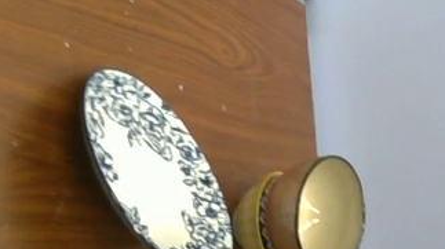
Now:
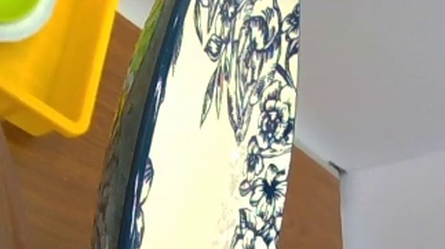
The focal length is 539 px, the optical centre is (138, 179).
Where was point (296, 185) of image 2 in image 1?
[257, 16]
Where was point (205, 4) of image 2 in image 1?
out of view
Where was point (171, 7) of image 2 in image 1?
moved
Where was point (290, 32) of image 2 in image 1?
out of view
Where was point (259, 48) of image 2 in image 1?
out of view
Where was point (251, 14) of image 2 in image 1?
out of view
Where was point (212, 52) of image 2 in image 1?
out of view
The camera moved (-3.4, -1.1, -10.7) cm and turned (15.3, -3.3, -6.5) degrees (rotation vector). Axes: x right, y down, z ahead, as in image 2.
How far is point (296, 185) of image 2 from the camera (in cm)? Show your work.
Same point in image 1: (257, 16)
Lens distortion: small
Without the rotation = (257, 16) rotated by (-15.3, 3.3, 6.5) degrees = (294, 179)
Parallax in y = 179 − 185 = -6 px, too small to triangulate
Depth by eye ≈ 89.8 cm
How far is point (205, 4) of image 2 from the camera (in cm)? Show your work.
Same point in image 1: out of view, so can't triangulate
Depth by eye ≈ 17.8 cm
